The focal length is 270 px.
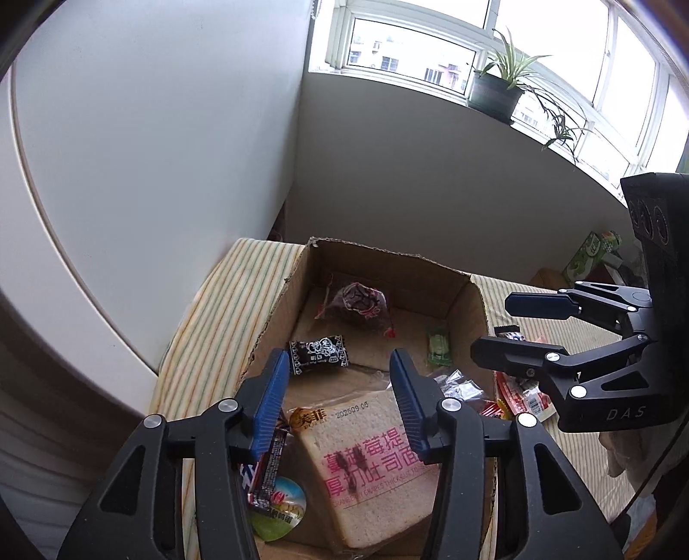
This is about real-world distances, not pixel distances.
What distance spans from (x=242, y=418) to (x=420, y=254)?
33.15 inches

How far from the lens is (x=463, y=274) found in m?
0.234

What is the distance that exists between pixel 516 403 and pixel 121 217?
0.368 m

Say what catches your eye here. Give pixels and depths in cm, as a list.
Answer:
- white wall panel (151, 151): 13.0 cm
- bagged bread slice (370, 465): 13.6 cm
- green packet (437, 347): 24.0 cm
- open cardboard box (478, 297): 22.0 cm
- black wrapped snack (318, 354): 21.5 cm
- potted plant (495, 93): 45.0 cm

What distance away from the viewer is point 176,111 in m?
0.140

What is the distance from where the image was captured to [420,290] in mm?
260

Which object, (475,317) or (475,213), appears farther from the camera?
(475,213)

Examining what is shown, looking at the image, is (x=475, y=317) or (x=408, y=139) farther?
(x=408, y=139)

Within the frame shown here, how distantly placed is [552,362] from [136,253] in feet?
0.811

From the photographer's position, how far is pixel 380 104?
0.518m

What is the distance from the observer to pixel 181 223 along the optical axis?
19.8 cm

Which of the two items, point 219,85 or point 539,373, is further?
point 219,85

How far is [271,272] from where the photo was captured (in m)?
0.288

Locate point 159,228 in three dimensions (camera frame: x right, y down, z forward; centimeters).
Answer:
(-13.8, -4.4, 16.5)

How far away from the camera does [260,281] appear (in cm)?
27.8

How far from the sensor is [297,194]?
72.1 centimetres

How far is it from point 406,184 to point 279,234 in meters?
0.372

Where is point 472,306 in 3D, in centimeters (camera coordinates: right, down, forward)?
(12.4, 1.9, 22.6)
